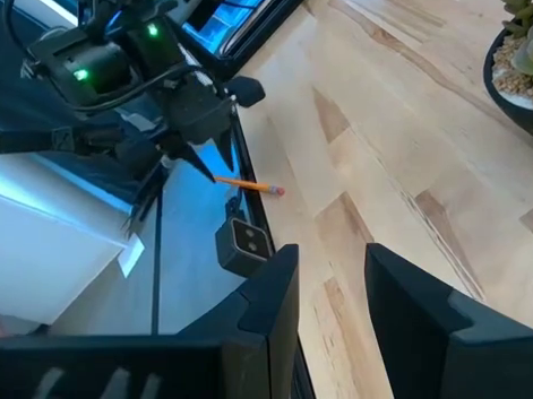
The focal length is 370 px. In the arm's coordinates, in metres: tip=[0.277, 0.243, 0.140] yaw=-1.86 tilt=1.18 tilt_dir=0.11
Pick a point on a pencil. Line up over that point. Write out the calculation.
Pencil: pixel (263, 188)
Where the gripper would land: (513, 356)
Error right in the picture ≈ -0.199 m
Error up in the picture ≈ 0.217 m
Picture right, in the arm's axes = (cos(yaw), sin(yaw)) = (cos(-1.86), sin(-1.86)) = (-0.285, -0.958)
Picture up, in the arm's axes = (-sin(yaw), cos(yaw)) = (0.958, -0.285)
Move = error right · picture right + error up · picture up = -0.199 · (-0.285, -0.958) + 0.217 · (0.958, -0.285) = (0.265, 0.129) m
Goal = tip + move = (0.277, 0.243) + (0.265, 0.129) = (0.542, 0.372) m
Distance to move = √(0.265² + 0.129²) = 0.295 m
Lined up to begin with (within 0.02 m)? 0.295 ≥ 0.02, so no
